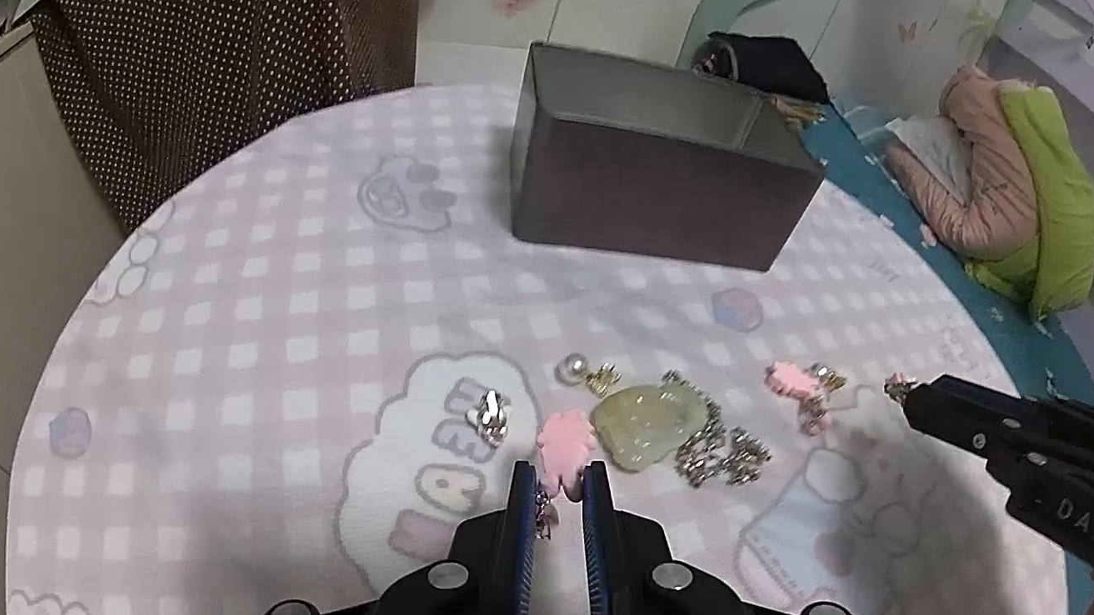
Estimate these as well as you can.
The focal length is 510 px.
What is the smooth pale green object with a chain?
It is a carved stone pendant.
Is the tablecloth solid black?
No, it's pale and checked.
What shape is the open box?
The open box is rectangular.
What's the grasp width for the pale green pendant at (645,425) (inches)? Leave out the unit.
1.2
